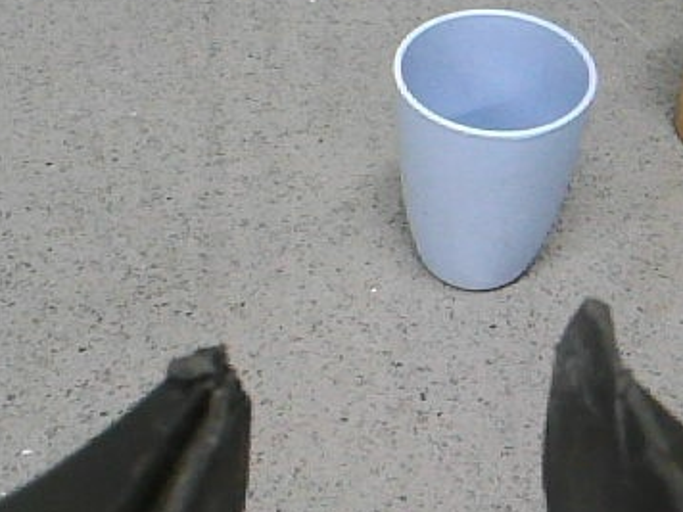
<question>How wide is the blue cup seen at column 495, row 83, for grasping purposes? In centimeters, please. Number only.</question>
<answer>6.8</answer>
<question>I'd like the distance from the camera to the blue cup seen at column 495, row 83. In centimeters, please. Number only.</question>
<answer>41.0</answer>
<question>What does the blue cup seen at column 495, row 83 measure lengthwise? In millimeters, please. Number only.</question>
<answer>118</answer>
